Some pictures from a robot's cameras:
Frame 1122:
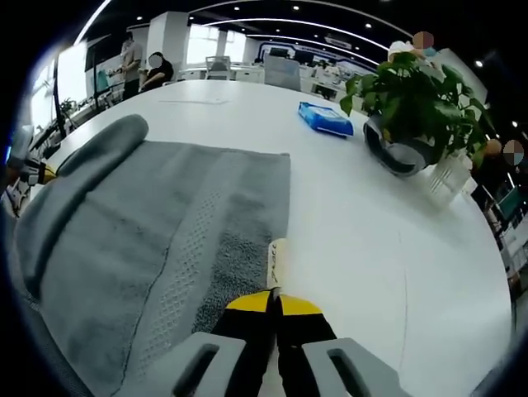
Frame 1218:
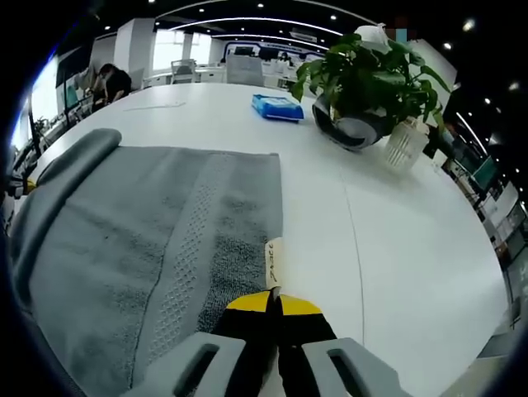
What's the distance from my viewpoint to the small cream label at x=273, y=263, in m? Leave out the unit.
0.126
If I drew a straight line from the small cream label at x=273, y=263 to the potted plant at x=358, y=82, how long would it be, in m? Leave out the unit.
0.335
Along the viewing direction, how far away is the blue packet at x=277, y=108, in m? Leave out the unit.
0.372
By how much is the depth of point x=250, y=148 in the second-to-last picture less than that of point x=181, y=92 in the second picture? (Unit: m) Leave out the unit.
0.331
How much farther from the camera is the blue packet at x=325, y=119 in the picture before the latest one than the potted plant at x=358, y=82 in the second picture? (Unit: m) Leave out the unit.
0.124
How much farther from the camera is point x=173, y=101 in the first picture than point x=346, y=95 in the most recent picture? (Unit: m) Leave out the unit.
0.193
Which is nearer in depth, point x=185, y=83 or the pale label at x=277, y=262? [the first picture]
pale label at x=277, y=262
